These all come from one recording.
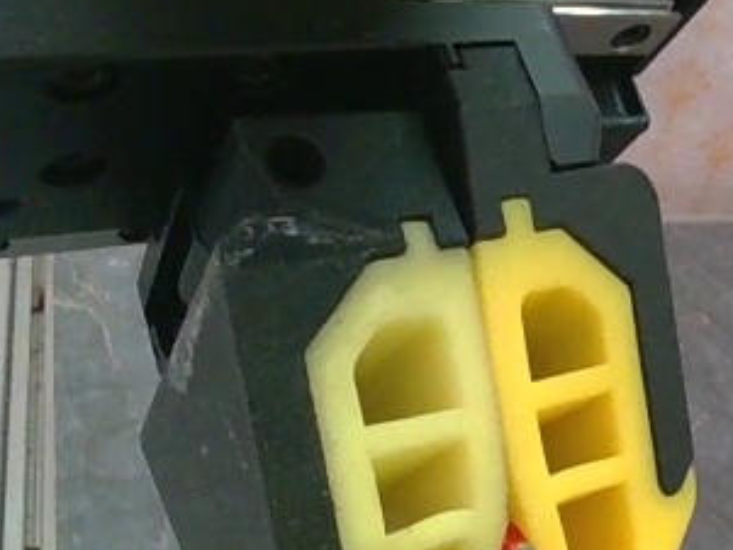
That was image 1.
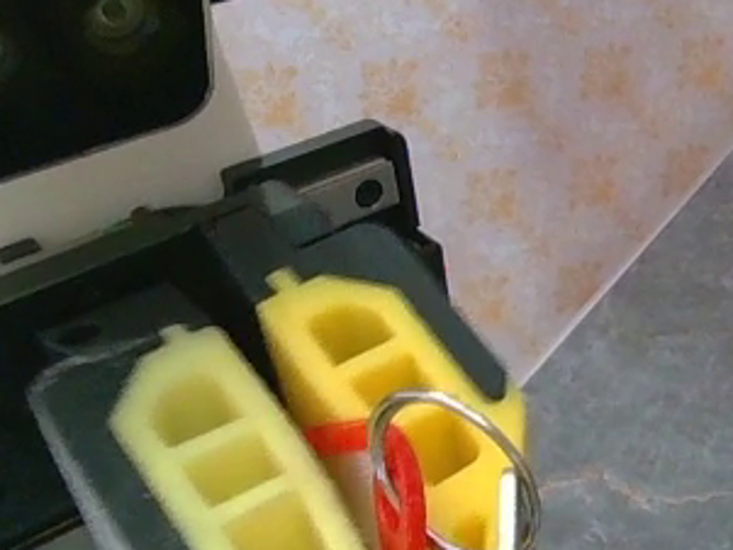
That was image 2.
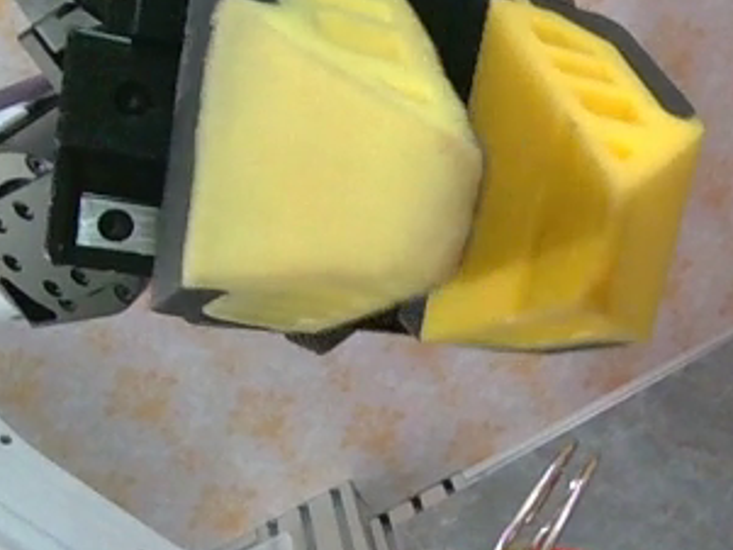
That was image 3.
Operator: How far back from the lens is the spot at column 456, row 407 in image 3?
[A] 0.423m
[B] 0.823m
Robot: B
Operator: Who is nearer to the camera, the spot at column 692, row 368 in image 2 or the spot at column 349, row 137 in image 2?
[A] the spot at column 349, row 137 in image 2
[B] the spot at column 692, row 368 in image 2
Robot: A
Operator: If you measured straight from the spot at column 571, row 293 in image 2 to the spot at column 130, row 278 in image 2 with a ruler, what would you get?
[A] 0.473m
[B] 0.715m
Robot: B
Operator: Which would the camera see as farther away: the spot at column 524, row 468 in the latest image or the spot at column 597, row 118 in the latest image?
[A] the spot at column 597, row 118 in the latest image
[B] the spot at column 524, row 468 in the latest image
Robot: B
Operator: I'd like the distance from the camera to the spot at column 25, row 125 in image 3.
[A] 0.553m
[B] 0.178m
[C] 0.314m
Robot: C
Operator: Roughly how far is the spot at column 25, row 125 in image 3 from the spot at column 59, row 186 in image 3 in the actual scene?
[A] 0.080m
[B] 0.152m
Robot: B
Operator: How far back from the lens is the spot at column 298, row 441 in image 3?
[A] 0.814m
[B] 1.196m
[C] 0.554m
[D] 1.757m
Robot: A
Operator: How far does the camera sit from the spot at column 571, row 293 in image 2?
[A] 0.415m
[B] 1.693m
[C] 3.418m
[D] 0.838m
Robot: D
